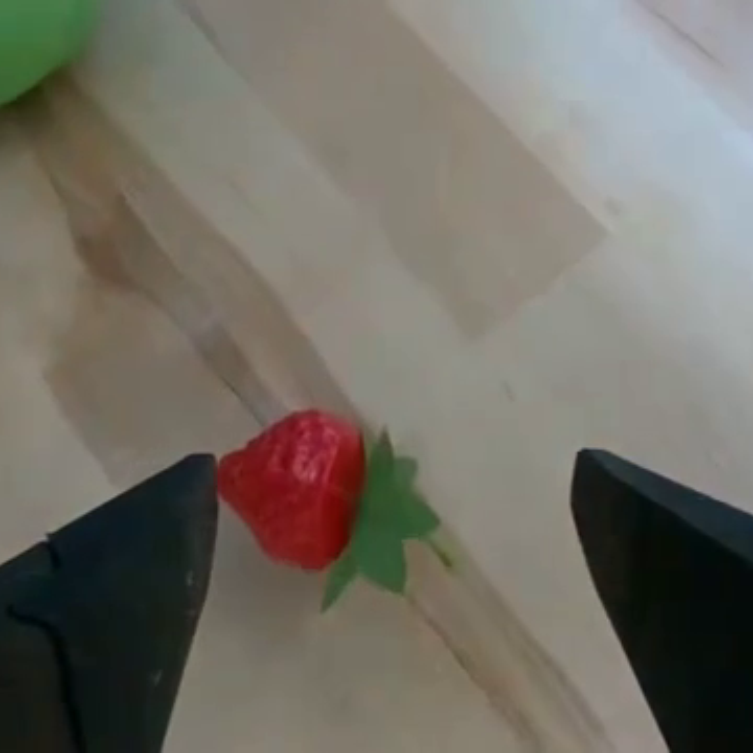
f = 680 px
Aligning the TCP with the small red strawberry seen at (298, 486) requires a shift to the left.
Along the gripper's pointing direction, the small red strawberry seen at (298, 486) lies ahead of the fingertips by 19 mm.
